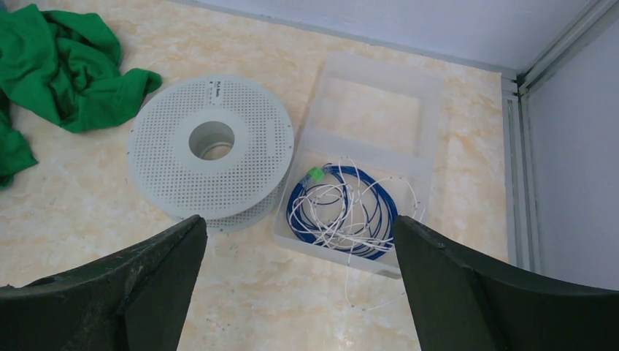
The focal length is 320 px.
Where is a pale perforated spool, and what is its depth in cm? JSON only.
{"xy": [222, 189], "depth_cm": 35.6}
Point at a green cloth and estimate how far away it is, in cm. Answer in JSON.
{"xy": [63, 80], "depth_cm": 43.6}
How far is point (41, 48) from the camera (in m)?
0.429
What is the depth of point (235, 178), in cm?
36.3
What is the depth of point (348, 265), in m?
0.391
